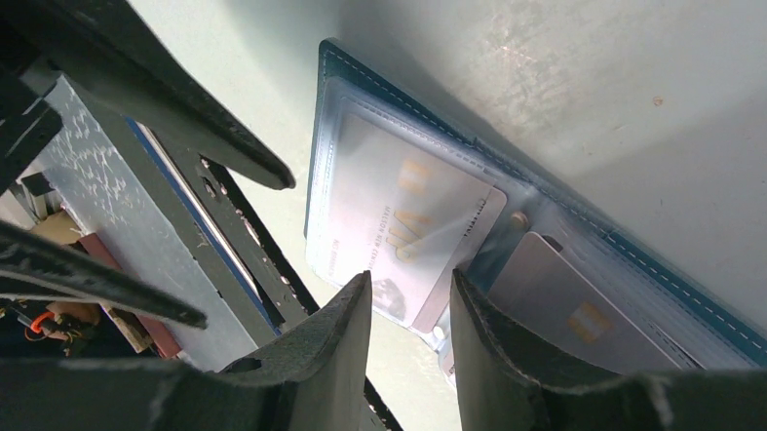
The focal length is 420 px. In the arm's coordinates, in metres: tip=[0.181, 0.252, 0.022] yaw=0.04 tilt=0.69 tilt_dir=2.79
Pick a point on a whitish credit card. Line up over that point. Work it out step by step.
Whitish credit card: at (406, 202)
Spot straight below the gripper: (416, 276)
Offset right in the image: about -0.003 m
Offset up in the image: about 0.031 m
Image right, in the arm's axes = (cos(yaw), sin(yaw)) = (cos(0.04), sin(0.04)) = (0.999, 0.040)
Image up, in the arm's axes = (-sin(yaw), cos(yaw)) = (-0.040, 0.999)
Move = offset right * image right + offset up * image up = -0.003 * (0.999, 0.040) + 0.031 * (-0.040, 0.999) = (-0.004, 0.031) m
New position = tip + move = (0.181, 0.252) + (-0.004, 0.031) = (0.177, 0.283) m
Distance to move = sqrt((-0.004)^2 + 0.031^2) = 0.031 m
Lined up before moving (within 0.02 m)? 0.031 >= 0.02, so no
